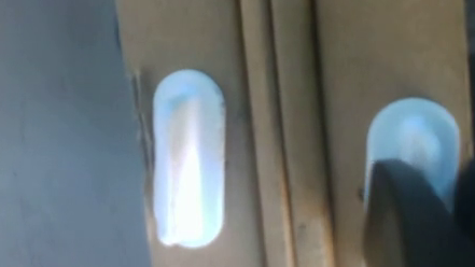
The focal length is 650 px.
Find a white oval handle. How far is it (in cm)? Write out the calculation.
Position in the image: (187, 157)
Opposite edges: (189, 69), (189, 248)
Span in pixels = 248 − 69 = 179 px
Actual span ≈ 3.8 cm
Depth = focal length × actual span ÷ span in pixels = 650 × 3.8 ÷ 179 = 13.8 cm
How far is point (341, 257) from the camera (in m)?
0.124
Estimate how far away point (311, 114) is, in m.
0.121
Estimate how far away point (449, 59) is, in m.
0.111
